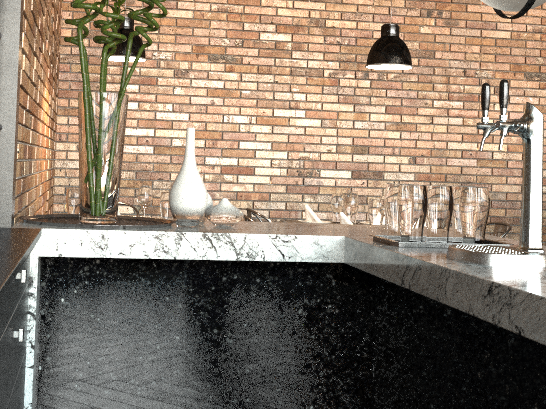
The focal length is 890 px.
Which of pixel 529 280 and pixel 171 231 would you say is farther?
pixel 171 231

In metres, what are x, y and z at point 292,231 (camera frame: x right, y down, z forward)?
(0.08, 0.10, 3.52)

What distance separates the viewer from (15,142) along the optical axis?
124 inches

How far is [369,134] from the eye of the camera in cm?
774

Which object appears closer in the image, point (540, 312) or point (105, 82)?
point (540, 312)

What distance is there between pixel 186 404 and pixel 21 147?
1.21 m

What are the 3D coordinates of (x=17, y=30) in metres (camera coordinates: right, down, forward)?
(-0.91, -0.62, 3.10)

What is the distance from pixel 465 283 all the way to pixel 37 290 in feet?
5.29

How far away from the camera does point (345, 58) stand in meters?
7.66

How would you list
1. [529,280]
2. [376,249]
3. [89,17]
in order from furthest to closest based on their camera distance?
1. [89,17]
2. [376,249]
3. [529,280]

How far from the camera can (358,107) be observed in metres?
7.70

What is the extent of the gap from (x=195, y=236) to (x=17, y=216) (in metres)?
0.79

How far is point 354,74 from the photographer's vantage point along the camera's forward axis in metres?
7.68

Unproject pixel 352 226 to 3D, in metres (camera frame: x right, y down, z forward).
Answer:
(0.35, 0.10, 3.97)

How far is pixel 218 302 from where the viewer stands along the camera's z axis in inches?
138

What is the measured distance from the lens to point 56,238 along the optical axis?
3.16m

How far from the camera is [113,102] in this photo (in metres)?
3.45

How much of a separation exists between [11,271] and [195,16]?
569 centimetres

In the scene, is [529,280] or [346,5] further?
[346,5]

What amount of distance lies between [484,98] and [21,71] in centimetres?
177

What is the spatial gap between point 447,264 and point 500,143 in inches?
15.1

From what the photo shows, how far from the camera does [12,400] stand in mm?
2621

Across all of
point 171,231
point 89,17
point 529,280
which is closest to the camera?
point 529,280
